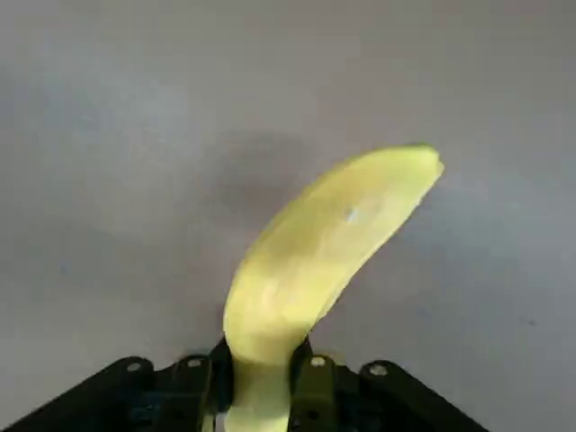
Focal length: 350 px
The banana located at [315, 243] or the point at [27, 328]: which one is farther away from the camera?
point at [27, 328]
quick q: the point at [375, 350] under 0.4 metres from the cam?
Yes.
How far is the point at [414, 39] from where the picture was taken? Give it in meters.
0.209
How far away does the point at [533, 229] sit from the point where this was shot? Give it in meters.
0.232
